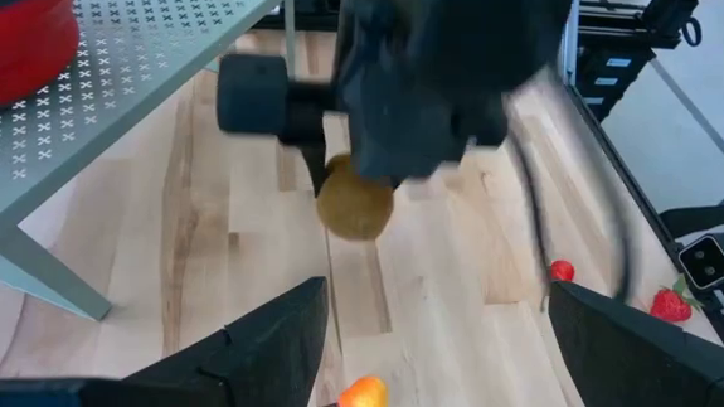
Compared with the fingertips, the perforated grey stand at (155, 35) sits off to the side by 188 millimeters to the left.
In end-effector coordinates, the vertical delta from the gripper's pointing axis to the perforated grey stand is 83 millimeters up.
Looking down the gripper's axis, the fingertips are behind the perforated grey stand by 219 millimeters.
